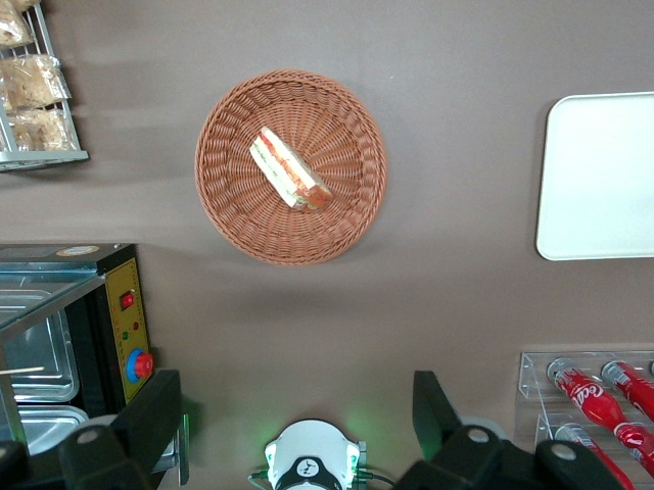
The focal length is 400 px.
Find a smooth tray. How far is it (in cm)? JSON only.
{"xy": [604, 178], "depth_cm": 63.9}
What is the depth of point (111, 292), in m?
0.62
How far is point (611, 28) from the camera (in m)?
0.58
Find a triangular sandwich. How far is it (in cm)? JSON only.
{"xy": [290, 167], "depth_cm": 55.0}
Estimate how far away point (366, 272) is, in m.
0.70
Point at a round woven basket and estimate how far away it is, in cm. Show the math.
Position in the image: (229, 195)
Edge pixels: (291, 70), (291, 264)
Size in the image = 264 - 70 = 194 px
True size ≈ 29.0 cm
Depth = focal length · true size / size in the image = 400 · 29.0 / 194 = 59.8 cm
